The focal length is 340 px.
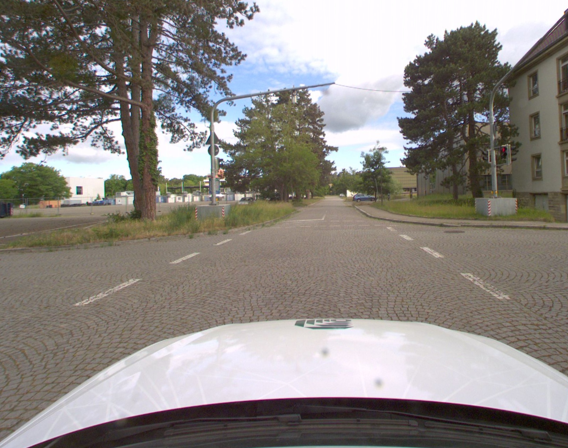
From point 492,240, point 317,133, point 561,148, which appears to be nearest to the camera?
point 492,240

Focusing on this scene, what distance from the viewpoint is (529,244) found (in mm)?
8425

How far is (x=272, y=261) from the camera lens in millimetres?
8068

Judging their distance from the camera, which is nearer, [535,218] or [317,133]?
[535,218]

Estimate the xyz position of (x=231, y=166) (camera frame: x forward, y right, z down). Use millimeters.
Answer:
(52886, -7681, -8822)

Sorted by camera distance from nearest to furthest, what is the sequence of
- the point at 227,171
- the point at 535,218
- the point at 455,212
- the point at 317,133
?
the point at 535,218, the point at 455,212, the point at 227,171, the point at 317,133

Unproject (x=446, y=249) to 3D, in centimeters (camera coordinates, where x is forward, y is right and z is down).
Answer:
(830, 406, 62)

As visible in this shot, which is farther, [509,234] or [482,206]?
[482,206]

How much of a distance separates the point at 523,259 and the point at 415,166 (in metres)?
24.0

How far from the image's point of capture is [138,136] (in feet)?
62.9

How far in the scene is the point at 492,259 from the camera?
6927mm

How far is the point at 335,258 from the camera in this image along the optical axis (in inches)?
310

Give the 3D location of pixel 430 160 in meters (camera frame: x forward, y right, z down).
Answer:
(27.85, 12.58, -5.34)

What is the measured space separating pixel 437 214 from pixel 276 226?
357 inches

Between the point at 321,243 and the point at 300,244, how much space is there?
25.5 inches

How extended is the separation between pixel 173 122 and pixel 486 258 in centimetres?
2132

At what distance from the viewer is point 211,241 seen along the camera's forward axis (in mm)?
12250

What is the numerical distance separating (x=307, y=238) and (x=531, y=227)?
9.28m

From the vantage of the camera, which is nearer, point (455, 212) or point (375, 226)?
point (375, 226)

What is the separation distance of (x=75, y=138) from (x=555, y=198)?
33.1 meters

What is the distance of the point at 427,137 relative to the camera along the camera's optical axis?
28325 mm

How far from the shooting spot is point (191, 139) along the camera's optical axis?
2374 cm

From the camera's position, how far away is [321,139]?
5895cm
